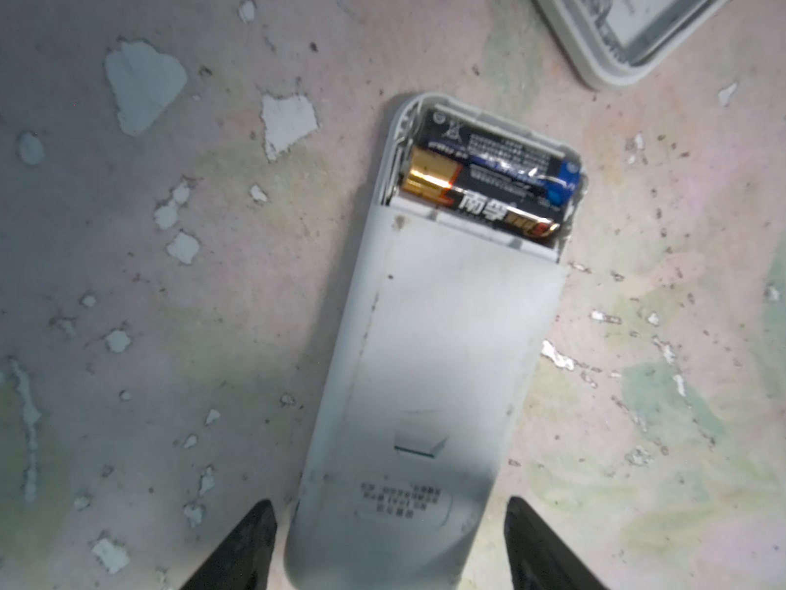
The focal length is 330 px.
up or down in the picture so the gripper points at the white remote control at 433,367
Use a full sentence.
Answer: From the wrist cam's viewpoint, getting the tool on the white remote control at 433,367 means going up.
How far is the white remote control at 433,367 in front of your fingers, counting only the direction they point? Roughly is fine. Use a full sentence.
Answer: Projected onto the approach axis, the distance from the fingertips to the white remote control at 433,367 comes to 1 centimeter.
In which lateral direction, left or right, does the white remote control at 433,367 sit relative to the gripper? Use a full sentence.
Answer: Relative to the end effector, the white remote control at 433,367 falls on the right.
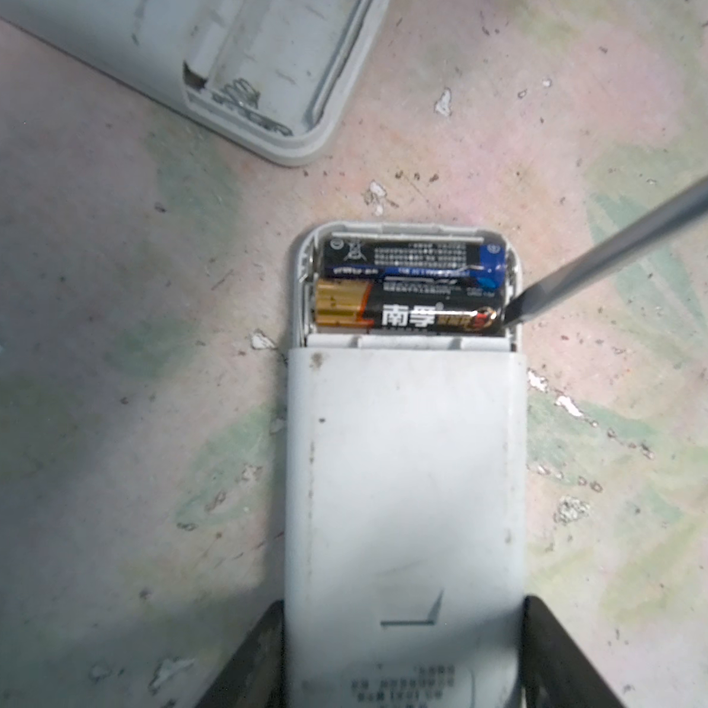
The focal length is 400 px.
up or down in the picture so the gripper points at the batteries at 407,315
Use a full sentence.
Answer: From the wrist cam's viewpoint, getting the tool on the batteries at 407,315 means going up.
How far is the black-and-blue battery at 404,261 in front of your fingers, counting only the direction they point? Roughly is fine. Use a full sentence.
Answer: Projected onto the approach axis, the distance from the fingertips to the black-and-blue battery at 404,261 comes to 3 centimeters.
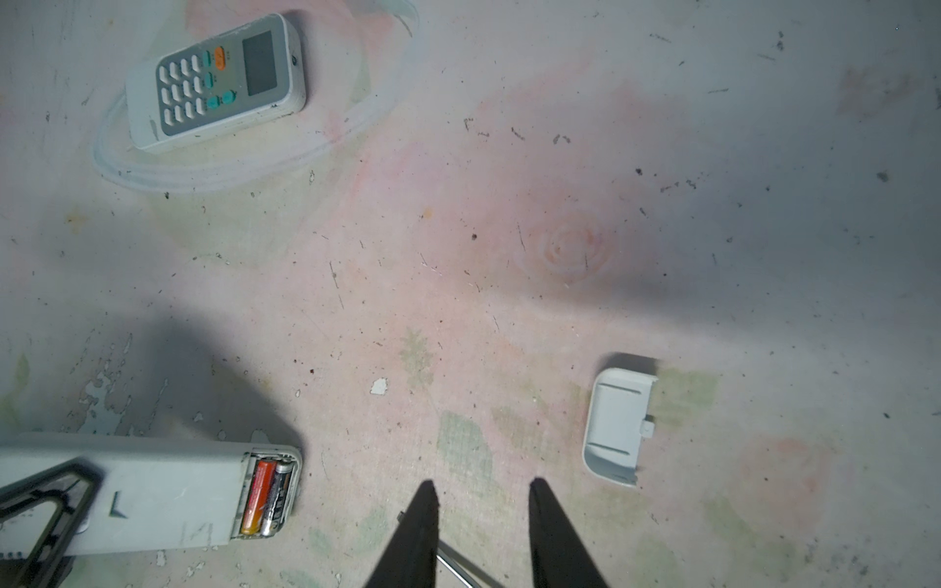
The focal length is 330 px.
up or down in the picture so the gripper points at the remote control at 168,501
Use a full sentence.
Answer: From the wrist cam's viewpoint, getting the tool on the remote control at 168,501 means going down.
How far is the loose cover at 619,425 in front of your fingers, counting only the direction they point? Roughly is fine. Use a full sentence.
Answer: Projected onto the approach axis, the distance from the fingertips to the loose cover at 619,425 comes to 7 centimeters.
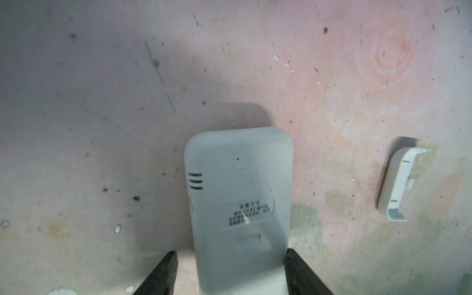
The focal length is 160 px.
up or down in the picture so the gripper points at the face-down remote at 238,191
Use a full sentence.
Answer: From the wrist cam's viewpoint, getting the tool on the face-down remote at 238,191 means going up.
